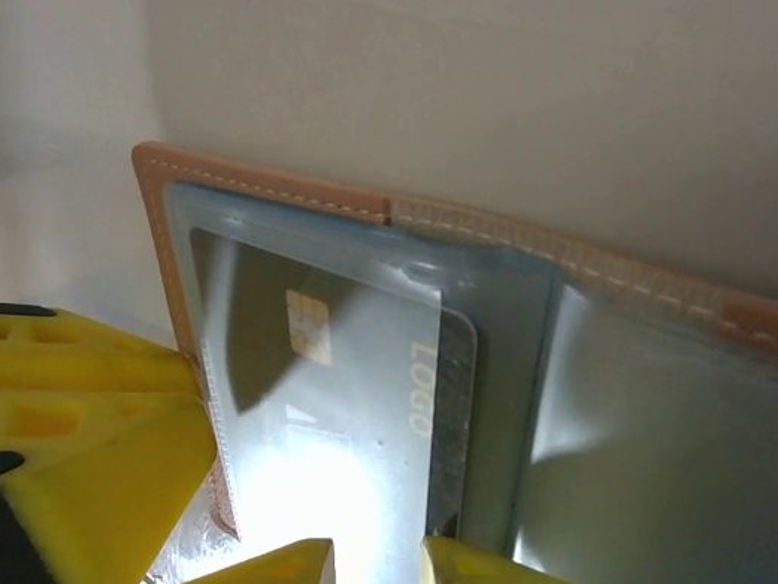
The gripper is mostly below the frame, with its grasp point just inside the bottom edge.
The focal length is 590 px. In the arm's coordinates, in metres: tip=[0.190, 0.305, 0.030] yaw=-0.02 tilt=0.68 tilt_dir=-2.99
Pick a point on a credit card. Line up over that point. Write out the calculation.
Credit card: at (330, 432)
Where the gripper would land: (417, 526)
Offset right in the image: about -0.019 m
Offset up in the image: about 0.011 m
Image right, in the arm's axes = (cos(yaw), sin(yaw)) = (cos(-0.02), sin(-0.02)) = (1.000, -0.020)
Image up, in the arm's axes = (-sin(yaw), cos(yaw)) = (0.020, 1.000)
Move = offset right * image right + offset up * image up = -0.019 * (1.000, -0.020) + 0.011 * (0.020, 1.000) = (-0.019, 0.011) m
Target = tip + move = (0.190, 0.305) + (-0.019, 0.011) = (0.171, 0.316) m
Length of the move = sqrt((-0.019)^2 + 0.011^2) = 0.022 m
Lined up before the move (within 0.02 m)? 0.022 >= 0.02, so no
